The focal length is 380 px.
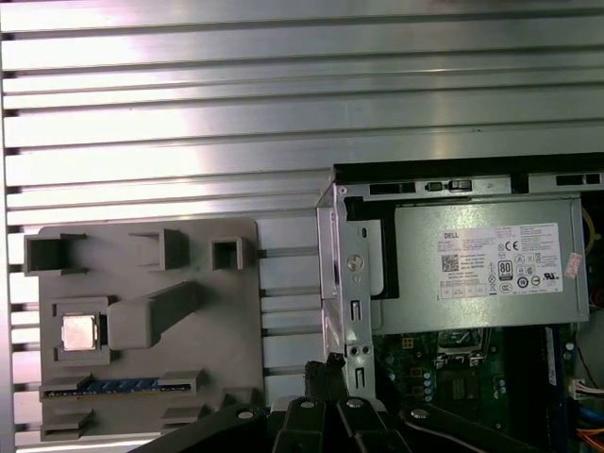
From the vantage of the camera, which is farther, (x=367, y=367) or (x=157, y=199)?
(x=157, y=199)

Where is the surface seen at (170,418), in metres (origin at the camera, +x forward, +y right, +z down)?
(0.347, -0.122, 0.175)

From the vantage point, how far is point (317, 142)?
38.8cm

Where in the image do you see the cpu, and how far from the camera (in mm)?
(80, 332), 357 mm

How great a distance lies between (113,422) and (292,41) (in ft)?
1.41

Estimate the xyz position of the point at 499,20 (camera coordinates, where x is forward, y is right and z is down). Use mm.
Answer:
(395, 213, -226)

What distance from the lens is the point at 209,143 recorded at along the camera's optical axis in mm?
387

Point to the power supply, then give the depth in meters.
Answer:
(472, 284), 0.226 meters

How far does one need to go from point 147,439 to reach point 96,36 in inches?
16.36

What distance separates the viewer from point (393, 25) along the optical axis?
1.289ft

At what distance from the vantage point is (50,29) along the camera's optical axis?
0.39 metres

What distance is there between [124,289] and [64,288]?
6.0cm

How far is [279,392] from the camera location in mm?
378

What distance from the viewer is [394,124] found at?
0.39 metres

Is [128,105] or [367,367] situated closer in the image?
[367,367]

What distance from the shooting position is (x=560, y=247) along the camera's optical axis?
0.748 ft

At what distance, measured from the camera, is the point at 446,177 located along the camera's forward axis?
21.7 cm

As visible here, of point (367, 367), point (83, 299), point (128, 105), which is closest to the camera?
point (367, 367)

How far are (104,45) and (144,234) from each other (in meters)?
0.21
